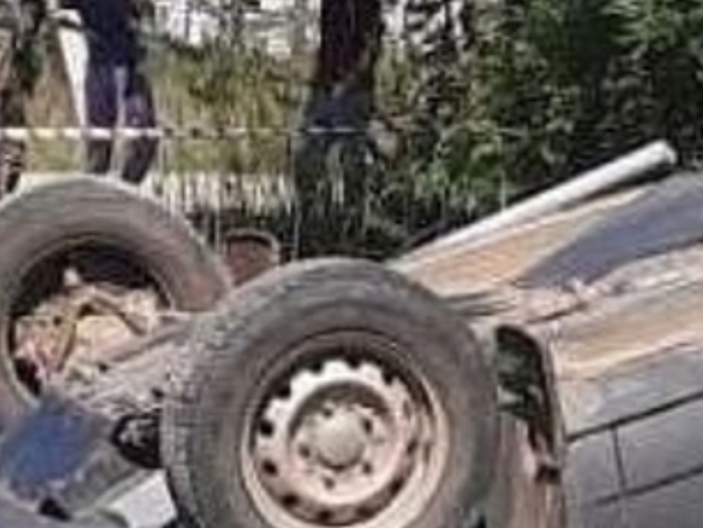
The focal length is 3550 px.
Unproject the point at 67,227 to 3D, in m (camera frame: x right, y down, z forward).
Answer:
(-0.71, -0.09, 8.89)

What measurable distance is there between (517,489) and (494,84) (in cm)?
770

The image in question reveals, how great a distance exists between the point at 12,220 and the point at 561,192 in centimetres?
145

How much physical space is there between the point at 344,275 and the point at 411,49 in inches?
358

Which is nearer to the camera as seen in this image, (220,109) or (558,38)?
(558,38)

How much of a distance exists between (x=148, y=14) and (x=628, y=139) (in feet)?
22.9

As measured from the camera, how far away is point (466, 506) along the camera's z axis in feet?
23.1

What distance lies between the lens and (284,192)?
16653 millimetres

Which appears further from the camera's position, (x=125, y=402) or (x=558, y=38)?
(x=558, y=38)

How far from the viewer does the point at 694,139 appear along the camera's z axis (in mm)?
14178

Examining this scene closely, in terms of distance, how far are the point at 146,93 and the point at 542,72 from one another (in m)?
7.69

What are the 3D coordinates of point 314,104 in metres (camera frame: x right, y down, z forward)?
(-0.18, -0.76, 17.00)

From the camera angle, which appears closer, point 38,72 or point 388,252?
point 388,252

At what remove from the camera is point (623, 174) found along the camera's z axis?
927 centimetres

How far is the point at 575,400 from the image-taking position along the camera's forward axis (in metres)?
7.16

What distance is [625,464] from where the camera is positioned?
7091mm

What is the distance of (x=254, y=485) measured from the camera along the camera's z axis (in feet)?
22.8

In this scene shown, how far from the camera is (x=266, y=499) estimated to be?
696 centimetres

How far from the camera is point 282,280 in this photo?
23.3 ft

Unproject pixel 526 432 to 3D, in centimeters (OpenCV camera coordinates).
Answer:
(36, 34, 725)

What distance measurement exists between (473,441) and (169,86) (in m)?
13.9

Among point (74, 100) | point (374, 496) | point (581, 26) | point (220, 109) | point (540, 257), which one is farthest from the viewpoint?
point (74, 100)

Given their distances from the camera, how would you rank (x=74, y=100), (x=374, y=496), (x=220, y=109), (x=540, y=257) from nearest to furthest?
(x=374, y=496) < (x=540, y=257) < (x=220, y=109) < (x=74, y=100)
